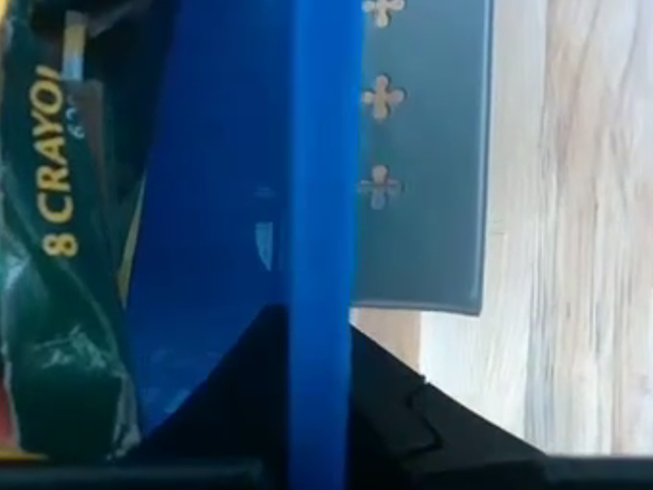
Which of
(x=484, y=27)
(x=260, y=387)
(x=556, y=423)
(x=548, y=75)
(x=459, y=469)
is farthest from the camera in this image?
(x=556, y=423)

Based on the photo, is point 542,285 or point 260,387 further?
point 542,285

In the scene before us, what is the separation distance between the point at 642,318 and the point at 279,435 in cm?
24.1

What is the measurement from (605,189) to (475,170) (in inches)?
6.61

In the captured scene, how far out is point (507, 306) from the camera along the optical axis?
0.272 meters

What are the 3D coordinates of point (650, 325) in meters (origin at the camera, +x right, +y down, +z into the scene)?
(0.128, 0.032, 0.267)

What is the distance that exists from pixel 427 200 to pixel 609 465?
80mm

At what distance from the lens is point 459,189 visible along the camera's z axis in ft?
0.376

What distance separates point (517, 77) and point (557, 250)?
0.235 ft

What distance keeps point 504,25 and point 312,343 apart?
223 mm

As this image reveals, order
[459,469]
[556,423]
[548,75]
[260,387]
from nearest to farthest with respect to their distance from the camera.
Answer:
1. [459,469]
2. [260,387]
3. [548,75]
4. [556,423]

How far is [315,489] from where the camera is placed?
67mm

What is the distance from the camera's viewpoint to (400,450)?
0.062m

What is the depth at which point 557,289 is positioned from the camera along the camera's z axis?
0.269 m

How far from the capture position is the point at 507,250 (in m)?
0.268

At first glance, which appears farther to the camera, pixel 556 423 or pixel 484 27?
pixel 556 423

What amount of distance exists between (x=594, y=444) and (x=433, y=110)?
0.218m

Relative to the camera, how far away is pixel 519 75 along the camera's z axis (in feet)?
0.840

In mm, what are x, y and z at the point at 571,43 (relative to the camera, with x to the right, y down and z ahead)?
(94, -78, 252)

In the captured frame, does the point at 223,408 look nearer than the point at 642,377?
Yes

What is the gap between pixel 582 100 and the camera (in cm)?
25.5

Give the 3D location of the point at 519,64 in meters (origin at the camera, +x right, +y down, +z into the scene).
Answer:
(0.075, -0.072, 0.255)

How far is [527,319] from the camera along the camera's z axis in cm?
27.2
